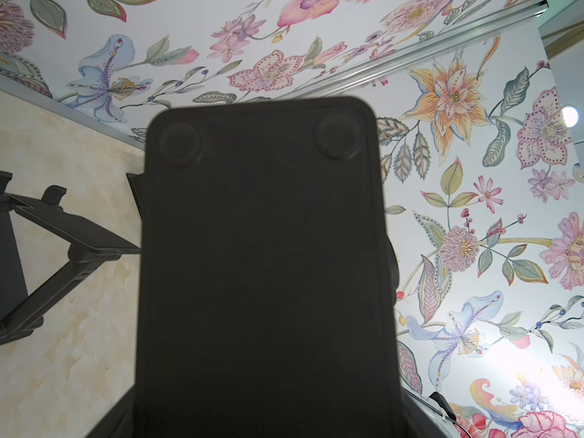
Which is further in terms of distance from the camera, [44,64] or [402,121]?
[402,121]

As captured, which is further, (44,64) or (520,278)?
(520,278)

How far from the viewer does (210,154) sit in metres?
0.08

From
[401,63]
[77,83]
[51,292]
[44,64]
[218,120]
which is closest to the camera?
[218,120]

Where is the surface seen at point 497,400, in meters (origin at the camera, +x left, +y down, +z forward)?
(-0.501, 0.419, 0.788)

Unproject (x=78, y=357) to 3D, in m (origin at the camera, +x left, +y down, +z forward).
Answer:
(0.222, 0.135, 0.298)

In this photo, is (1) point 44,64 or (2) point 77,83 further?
(2) point 77,83

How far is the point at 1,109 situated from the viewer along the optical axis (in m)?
0.30

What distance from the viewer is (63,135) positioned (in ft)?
1.27

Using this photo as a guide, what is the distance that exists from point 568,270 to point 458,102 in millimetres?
459

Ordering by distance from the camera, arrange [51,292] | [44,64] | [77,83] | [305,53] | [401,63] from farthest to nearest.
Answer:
[401,63] > [305,53] > [77,83] > [44,64] > [51,292]

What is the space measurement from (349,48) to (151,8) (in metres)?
0.41

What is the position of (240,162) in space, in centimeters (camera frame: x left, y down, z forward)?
(1.4, -1.4, 8.0)

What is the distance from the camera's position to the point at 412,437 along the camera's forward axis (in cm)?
7.7

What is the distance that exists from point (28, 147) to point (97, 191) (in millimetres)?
110

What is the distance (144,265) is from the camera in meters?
0.08

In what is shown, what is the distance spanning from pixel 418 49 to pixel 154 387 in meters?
0.86

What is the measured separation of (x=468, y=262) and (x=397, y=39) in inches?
20.11

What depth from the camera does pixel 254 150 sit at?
0.263 ft

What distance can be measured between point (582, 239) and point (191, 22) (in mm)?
948

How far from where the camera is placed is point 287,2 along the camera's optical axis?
1.406ft

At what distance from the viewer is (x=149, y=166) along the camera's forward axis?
0.255ft

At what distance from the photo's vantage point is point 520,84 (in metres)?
0.78
